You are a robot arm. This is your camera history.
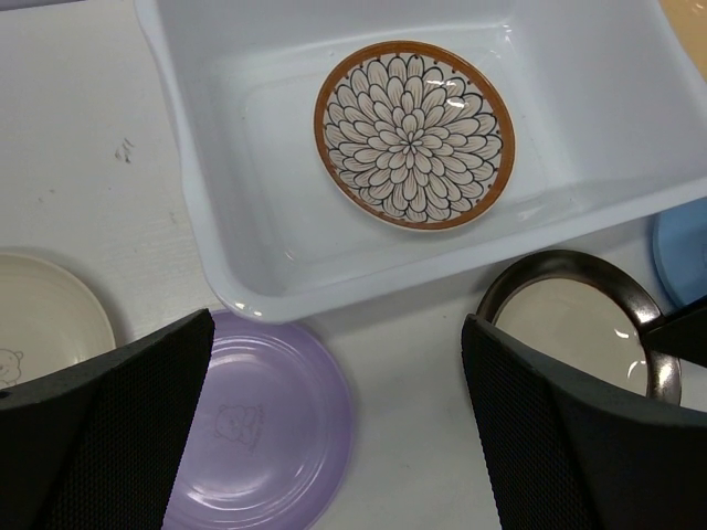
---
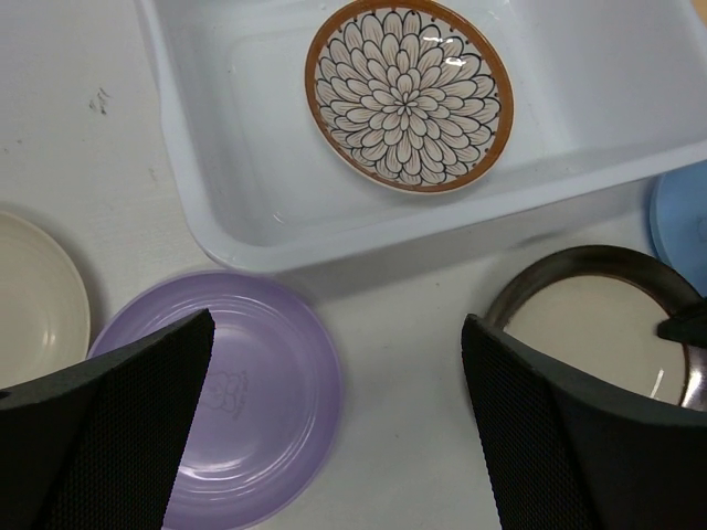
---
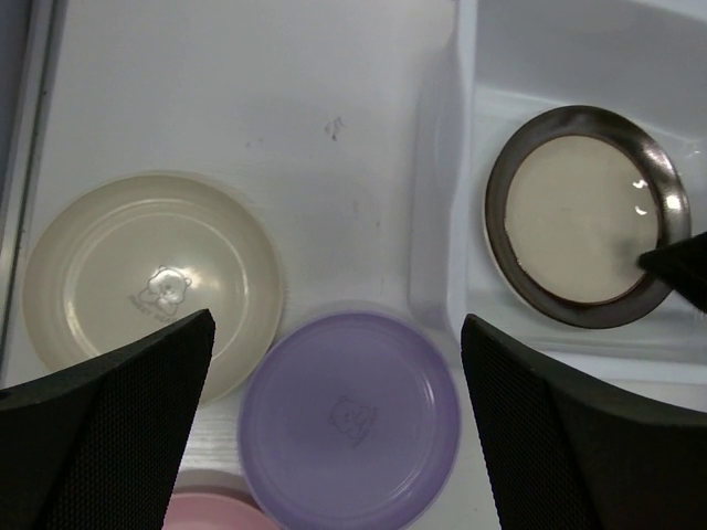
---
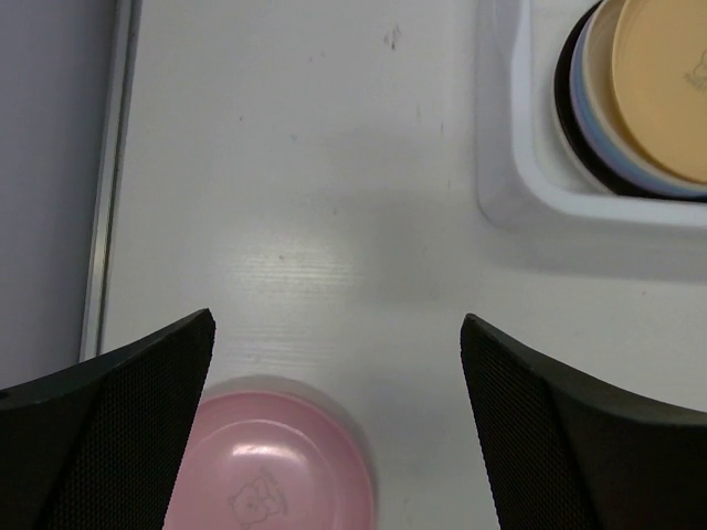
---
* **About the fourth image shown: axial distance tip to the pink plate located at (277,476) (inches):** 0.5
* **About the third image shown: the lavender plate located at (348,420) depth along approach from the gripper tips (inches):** 2.4
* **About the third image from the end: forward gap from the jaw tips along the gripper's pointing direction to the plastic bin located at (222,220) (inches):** 3.9
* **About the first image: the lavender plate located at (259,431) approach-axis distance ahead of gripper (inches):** 1.8
